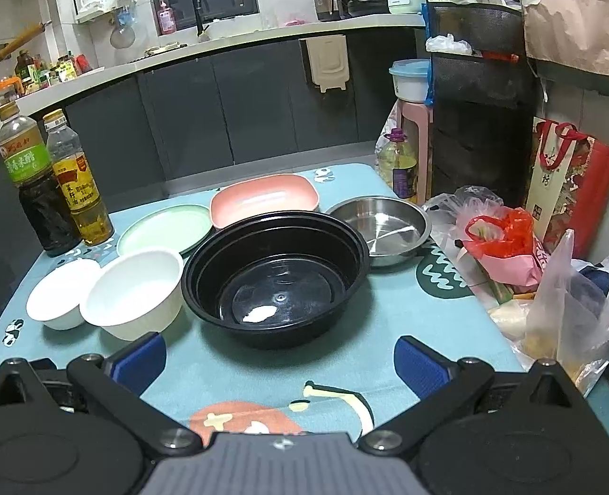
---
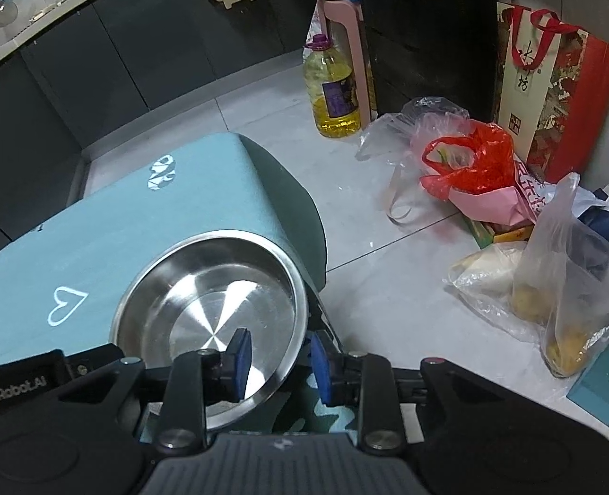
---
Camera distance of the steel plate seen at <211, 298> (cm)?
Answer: 20.2 cm.
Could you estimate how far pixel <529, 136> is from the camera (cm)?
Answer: 64.2 cm.
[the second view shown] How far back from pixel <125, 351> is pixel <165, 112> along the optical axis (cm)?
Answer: 132.2 cm.
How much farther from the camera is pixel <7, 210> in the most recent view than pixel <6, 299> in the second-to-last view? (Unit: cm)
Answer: 27.7 cm.
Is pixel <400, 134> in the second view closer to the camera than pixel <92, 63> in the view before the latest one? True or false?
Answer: True.
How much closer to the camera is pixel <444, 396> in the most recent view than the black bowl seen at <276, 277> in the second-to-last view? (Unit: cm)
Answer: 30.3 cm.
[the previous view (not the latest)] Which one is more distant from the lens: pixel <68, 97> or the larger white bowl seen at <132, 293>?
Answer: Pixel <68, 97>.
